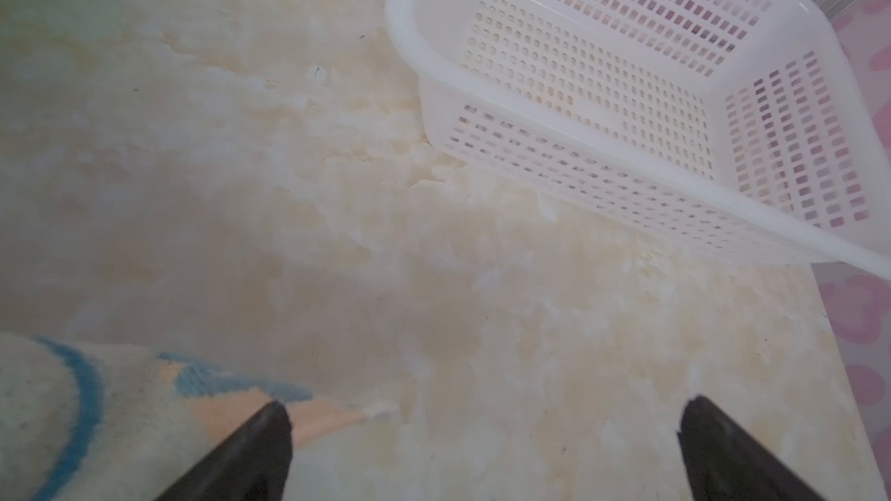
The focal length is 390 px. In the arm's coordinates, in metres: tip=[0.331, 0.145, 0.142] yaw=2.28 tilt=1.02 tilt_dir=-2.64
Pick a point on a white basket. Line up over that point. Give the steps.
White basket: at (628, 70)
Going straight down, the gripper lands at: (401, 430)
Offset right in the image: about 0.194 m
Offset up in the image: about 0.291 m
Image right, in the arm's axes = (cos(yaw), sin(yaw)) = (cos(2.28), sin(2.28)) = (-0.651, 0.759)
Image up, in the arm's axes = (-sin(yaw), cos(yaw)) = (-0.759, -0.651)
Move = offset right * image right + offset up * image up = 0.194 * (-0.651, 0.759) + 0.291 * (-0.759, -0.651) = (-0.347, -0.042) m
Target = tip + move = (0.331, 0.145) + (-0.347, -0.042) = (-0.016, 0.103) m
Length of the move = sqrt((-0.347)^2 + (-0.042)^2) = 0.350 m
Lined up before moving (within 0.02 m)? 0.350 >= 0.02, so no
